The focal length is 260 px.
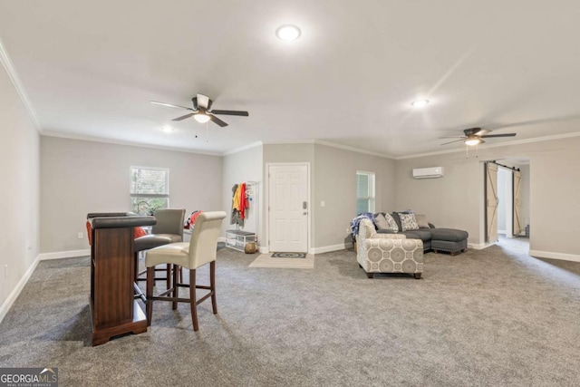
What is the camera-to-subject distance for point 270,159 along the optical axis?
19.2 ft

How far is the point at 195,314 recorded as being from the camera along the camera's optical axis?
2400 mm

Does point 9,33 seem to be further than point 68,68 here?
No

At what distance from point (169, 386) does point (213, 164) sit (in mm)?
6133

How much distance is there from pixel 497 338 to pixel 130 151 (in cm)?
697

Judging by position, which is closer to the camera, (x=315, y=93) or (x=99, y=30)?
(x=99, y=30)

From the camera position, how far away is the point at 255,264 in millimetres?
4805

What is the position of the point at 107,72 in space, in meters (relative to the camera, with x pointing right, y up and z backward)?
(-1.88, 1.24, -2.71)

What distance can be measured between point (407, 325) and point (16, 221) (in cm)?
455

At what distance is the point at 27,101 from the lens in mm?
3504

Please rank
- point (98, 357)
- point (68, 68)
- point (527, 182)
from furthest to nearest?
point (527, 182)
point (68, 68)
point (98, 357)

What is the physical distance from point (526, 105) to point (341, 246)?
13.6ft

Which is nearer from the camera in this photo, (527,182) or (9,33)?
(9,33)

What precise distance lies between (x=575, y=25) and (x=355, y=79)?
1.66 meters

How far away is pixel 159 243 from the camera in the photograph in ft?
9.13

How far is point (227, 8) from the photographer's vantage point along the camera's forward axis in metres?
1.79

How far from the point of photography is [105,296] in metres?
2.17

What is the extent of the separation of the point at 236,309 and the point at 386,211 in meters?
5.86

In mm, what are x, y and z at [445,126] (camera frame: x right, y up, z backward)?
(2731, 1179, -4629)

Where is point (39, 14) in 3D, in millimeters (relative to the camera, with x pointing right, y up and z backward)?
(-1771, 1262, -1861)

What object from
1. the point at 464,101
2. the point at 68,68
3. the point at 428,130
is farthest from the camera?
the point at 428,130

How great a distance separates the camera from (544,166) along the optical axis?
5398mm

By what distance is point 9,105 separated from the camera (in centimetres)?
281
